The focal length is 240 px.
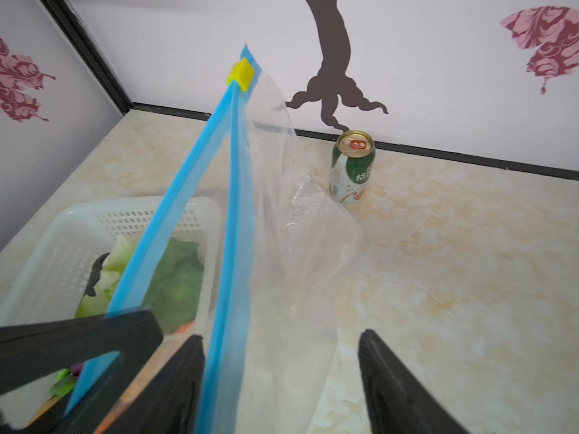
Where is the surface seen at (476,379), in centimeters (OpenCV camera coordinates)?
(22.9, 18.7, 31.8)

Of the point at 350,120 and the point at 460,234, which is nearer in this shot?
the point at 460,234

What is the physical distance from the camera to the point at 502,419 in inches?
11.77

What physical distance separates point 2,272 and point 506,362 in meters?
0.814

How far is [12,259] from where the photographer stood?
0.446 metres

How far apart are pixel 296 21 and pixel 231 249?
1.518 feet

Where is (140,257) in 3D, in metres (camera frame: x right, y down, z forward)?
(-0.064, 0.016, 0.102)

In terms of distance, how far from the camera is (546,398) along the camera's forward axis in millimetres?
306

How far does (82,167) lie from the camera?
552 mm

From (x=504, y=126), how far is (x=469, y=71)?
12.9 centimetres

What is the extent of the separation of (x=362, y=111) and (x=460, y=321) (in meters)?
0.387

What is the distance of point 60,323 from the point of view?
3.56 inches

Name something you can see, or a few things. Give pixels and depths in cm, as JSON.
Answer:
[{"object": "bench", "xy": [488, 263], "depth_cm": 38.4}, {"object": "basket", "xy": [67, 241], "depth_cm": 35.8}]

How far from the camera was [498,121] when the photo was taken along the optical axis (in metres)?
0.452

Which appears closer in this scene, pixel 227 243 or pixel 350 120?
pixel 227 243

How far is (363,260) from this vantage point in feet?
1.308

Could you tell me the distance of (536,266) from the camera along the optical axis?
377 mm

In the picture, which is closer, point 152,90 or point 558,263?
point 558,263
